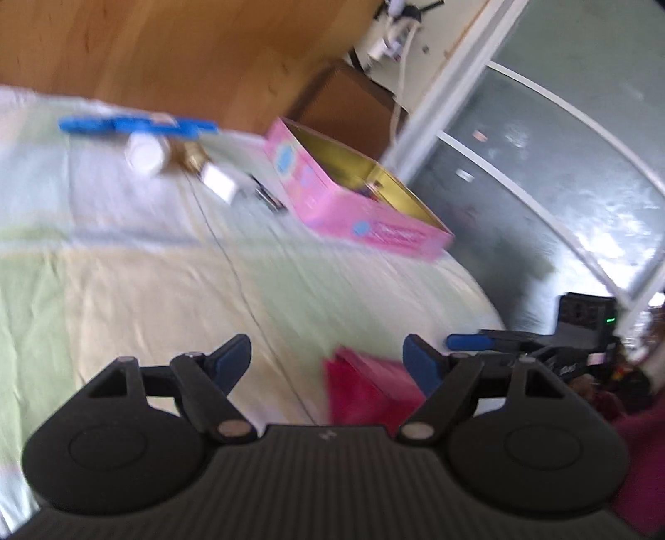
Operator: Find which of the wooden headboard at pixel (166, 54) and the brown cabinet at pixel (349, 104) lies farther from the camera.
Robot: the brown cabinet
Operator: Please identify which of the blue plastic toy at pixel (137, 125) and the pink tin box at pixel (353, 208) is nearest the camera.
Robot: the blue plastic toy
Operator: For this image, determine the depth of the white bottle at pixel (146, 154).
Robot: ~25.1 cm
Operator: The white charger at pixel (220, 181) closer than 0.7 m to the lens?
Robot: yes
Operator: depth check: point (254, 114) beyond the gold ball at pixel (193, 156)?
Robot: yes
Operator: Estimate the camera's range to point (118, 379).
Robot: ~7.4 cm
